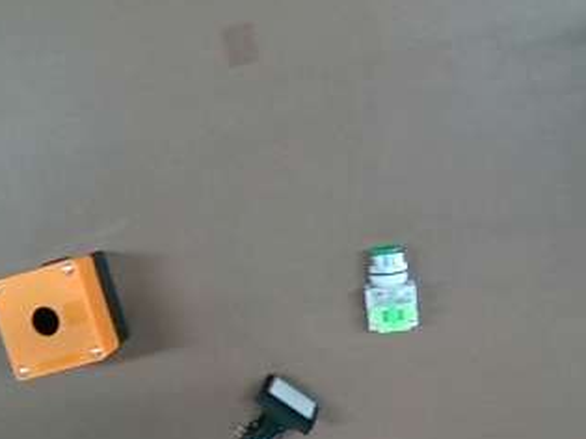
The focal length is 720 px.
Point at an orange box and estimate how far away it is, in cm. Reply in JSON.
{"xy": [56, 313], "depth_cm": 52.3}
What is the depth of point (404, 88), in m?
0.55
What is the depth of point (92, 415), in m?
0.60
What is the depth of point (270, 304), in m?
0.58
